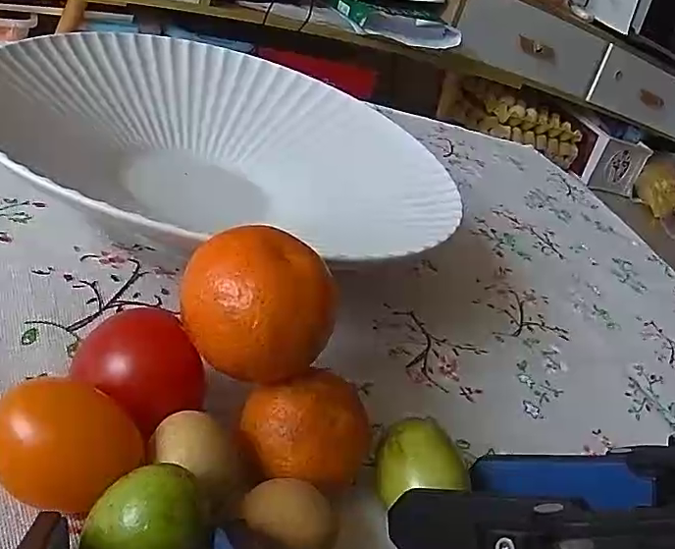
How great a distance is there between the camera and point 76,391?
6.25 inches

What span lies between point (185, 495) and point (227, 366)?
4.0cm

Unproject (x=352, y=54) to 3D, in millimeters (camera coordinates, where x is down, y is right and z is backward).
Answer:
(-450, 48, -1469)

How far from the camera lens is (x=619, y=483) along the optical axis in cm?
18.3

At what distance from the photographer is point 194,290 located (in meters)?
0.177

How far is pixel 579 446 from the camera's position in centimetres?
27.4

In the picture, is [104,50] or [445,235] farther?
[104,50]

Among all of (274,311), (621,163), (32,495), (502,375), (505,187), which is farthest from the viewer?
(621,163)

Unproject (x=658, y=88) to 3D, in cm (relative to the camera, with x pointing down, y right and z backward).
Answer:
(-51.2, 90.1, -182.4)

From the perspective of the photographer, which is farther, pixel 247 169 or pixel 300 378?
pixel 247 169

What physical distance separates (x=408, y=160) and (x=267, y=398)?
181mm

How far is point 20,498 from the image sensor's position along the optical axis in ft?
0.494

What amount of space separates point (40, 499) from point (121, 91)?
0.232 metres

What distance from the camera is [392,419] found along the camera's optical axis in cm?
23.5

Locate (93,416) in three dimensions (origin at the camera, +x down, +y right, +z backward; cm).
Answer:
(3.2, -5.5, -15.6)

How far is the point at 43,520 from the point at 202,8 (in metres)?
1.191

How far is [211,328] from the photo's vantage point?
174mm

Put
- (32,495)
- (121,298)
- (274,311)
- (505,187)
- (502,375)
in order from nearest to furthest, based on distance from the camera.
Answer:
(32,495) < (274,311) < (121,298) < (502,375) < (505,187)

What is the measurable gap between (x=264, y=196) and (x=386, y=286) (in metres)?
0.067

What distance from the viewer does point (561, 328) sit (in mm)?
357

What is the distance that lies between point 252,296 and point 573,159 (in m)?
1.823

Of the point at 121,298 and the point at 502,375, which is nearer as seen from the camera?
the point at 121,298

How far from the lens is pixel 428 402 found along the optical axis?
253 mm
